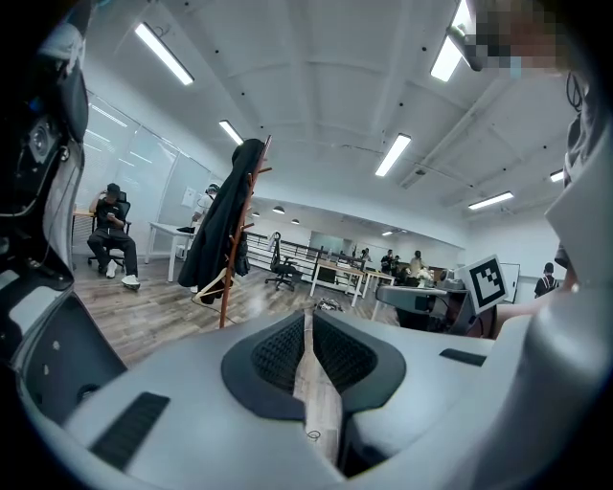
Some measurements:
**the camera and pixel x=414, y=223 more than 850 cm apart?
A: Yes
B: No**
B: No

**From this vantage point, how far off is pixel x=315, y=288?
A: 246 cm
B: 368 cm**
B: 368 cm

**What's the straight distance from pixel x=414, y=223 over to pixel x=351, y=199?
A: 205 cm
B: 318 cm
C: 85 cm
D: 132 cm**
A: 205 cm

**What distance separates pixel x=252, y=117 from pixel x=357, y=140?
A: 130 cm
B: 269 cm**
B: 269 cm

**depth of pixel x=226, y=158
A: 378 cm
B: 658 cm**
A: 378 cm

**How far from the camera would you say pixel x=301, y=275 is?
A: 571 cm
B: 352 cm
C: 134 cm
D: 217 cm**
B: 352 cm

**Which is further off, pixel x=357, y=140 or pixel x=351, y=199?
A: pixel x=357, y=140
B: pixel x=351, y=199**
B: pixel x=351, y=199

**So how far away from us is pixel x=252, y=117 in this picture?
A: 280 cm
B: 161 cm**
A: 280 cm

